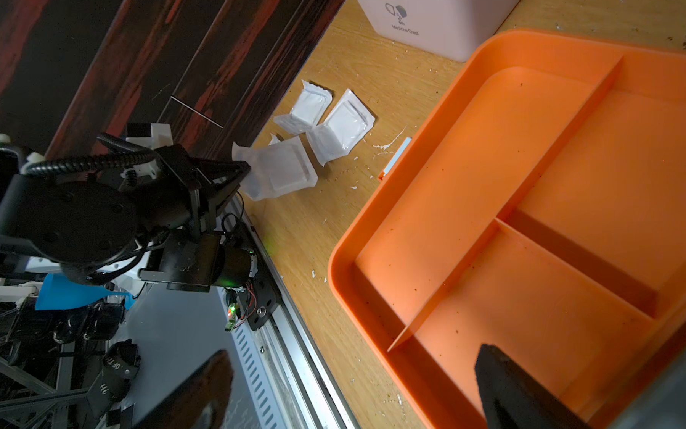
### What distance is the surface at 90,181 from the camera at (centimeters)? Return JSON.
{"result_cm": 19.4}

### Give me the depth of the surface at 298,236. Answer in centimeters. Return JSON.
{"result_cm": 42.0}

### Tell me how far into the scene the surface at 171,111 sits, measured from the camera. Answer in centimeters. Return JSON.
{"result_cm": 54.8}

